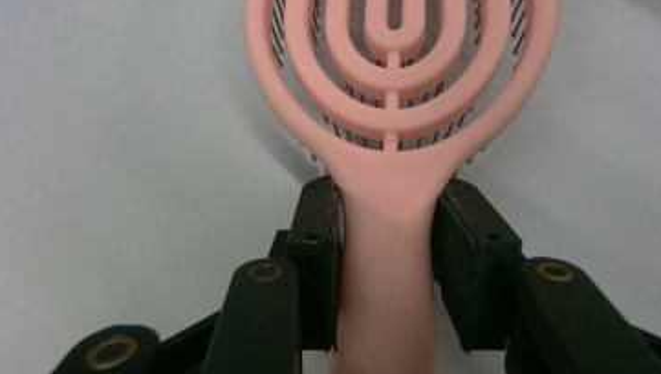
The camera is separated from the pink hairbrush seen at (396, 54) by 0.086m.
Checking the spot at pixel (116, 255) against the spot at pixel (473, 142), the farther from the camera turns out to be the spot at pixel (116, 255).
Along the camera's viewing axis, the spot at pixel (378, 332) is 0.078m out.
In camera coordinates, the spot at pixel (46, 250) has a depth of 0.118m.
